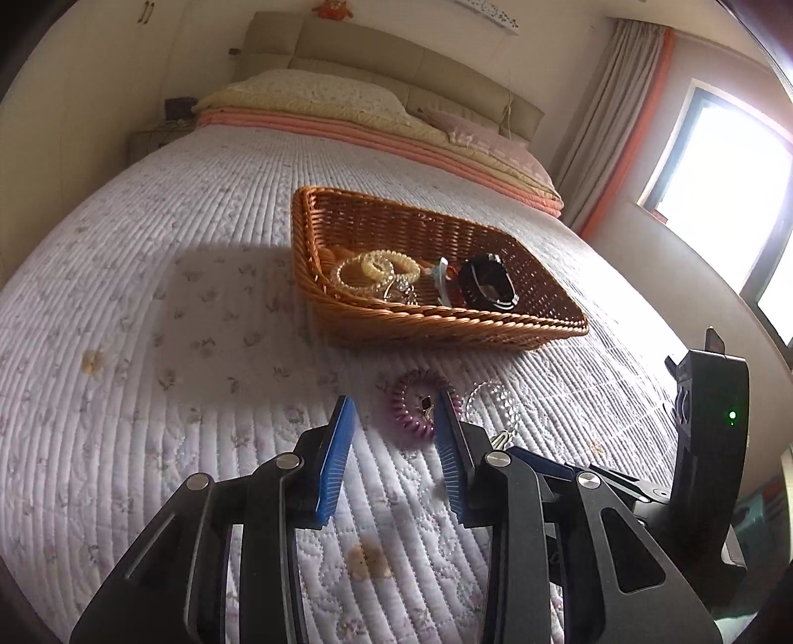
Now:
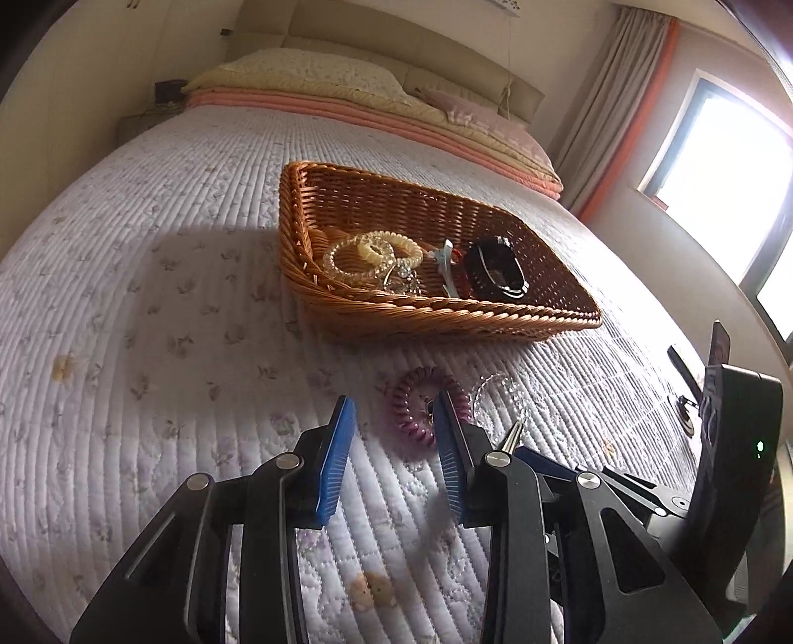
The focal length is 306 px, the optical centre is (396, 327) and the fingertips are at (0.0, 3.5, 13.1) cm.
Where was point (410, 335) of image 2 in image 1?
[406, 341]
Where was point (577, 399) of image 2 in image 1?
[566, 402]
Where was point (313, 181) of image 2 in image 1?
[321, 204]
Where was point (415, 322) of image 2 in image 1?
[411, 328]
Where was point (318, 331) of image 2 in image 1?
[325, 336]
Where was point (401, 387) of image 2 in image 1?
[398, 385]
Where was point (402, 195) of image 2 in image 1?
[402, 217]
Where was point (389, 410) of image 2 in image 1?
[388, 406]
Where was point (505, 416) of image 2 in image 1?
[494, 415]
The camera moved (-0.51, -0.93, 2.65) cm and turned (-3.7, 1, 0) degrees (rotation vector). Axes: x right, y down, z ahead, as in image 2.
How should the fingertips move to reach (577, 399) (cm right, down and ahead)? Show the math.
Match in image 1: (566, 402)
Lens distortion: too large to triangulate
Depth ~ 24.4 cm
Right of the camera ~ 16.9 cm
Down from the camera ~ 6.6 cm
From the fingertips = (right, down, depth) - fingertips = (16.9, 6.6, 24.4) - (0.0, 3.5, 13.1) = (16.9, 3.1, 11.3) cm
Between the fingers? no
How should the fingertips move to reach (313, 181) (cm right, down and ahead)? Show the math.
Match in image 1: (321, 204)
Lens distortion: too large to triangulate
Depth ~ 24.2 cm
Right of the camera ~ -7.3 cm
Down from the camera ~ -13.0 cm
From the fingertips = (right, down, depth) - fingertips = (-7.3, -13.0, 24.2) - (0.0, 3.5, 13.1) = (-7.3, -16.5, 11.1) cm
Between the fingers? no
